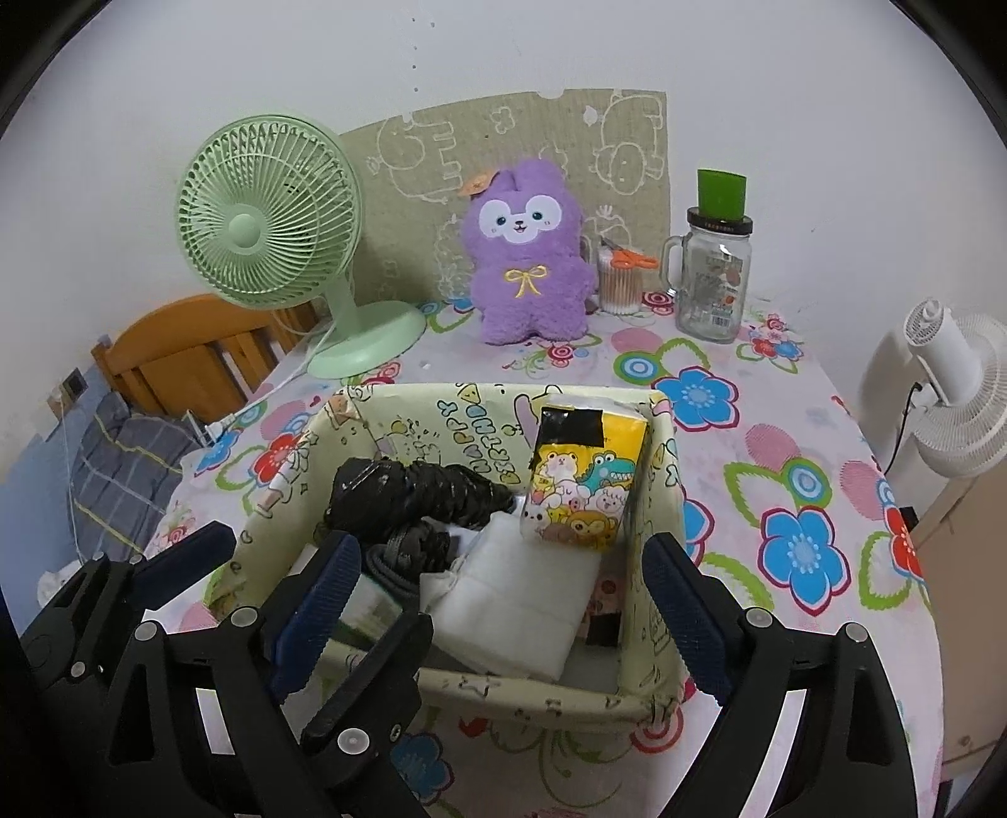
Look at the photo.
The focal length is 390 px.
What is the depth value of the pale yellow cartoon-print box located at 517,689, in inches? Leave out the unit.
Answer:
3.9
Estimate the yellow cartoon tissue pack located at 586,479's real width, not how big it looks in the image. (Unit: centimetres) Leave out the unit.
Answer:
5.2
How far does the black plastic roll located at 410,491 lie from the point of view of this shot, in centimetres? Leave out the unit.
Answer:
18.9
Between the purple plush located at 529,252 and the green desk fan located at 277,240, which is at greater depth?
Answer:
purple plush
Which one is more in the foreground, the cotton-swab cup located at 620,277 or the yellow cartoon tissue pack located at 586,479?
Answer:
yellow cartoon tissue pack
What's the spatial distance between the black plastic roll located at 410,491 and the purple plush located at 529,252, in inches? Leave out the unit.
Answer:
11.6
